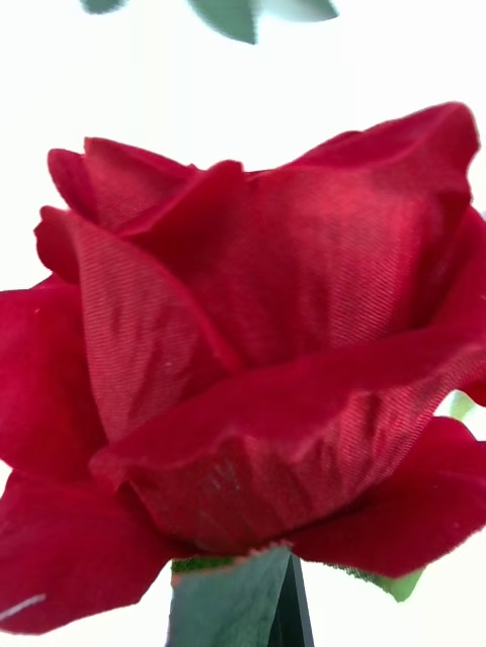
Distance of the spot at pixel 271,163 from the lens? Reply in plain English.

Somewhere near 0.249 metres.

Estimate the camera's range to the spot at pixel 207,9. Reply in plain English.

About 0.227 metres from the camera.

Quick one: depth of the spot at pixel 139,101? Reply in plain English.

Its depth is about 0.220 metres.

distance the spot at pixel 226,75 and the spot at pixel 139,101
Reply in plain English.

Around 0.056 metres.

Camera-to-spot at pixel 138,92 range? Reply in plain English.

0.220 metres, roughly.

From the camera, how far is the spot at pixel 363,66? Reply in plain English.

I'd estimate 0.264 metres.

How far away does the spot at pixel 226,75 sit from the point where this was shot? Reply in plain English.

The spot at pixel 226,75 sits about 0.235 metres away.

